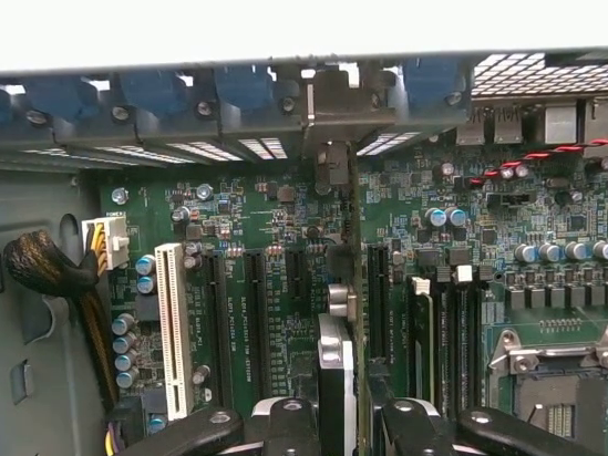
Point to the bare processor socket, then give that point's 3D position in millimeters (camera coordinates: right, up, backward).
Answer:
[560, 390], at (135, -85, -223)

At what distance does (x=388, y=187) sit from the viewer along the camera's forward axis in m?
0.217

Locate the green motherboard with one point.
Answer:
(263, 224)

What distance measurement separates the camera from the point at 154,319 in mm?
217

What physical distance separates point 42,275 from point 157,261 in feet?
0.191

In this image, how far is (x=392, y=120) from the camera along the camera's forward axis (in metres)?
0.108

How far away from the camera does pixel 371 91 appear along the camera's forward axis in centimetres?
10.7

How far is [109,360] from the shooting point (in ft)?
0.709

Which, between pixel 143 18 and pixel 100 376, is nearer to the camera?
pixel 143 18

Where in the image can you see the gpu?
[338,356]

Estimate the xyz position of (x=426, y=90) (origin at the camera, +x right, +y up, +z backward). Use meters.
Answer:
(0.028, 0.031, -0.098)

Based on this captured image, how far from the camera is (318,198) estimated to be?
0.713 feet

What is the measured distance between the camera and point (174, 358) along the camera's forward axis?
0.694 feet

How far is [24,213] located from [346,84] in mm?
139

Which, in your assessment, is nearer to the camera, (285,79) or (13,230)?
(285,79)

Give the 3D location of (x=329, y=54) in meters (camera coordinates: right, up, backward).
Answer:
(0.004, 0.026, -0.065)

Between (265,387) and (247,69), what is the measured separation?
175mm

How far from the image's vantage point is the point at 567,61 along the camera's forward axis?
0.276 feet

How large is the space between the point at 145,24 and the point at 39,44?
0.016m

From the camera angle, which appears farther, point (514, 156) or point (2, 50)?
point (514, 156)
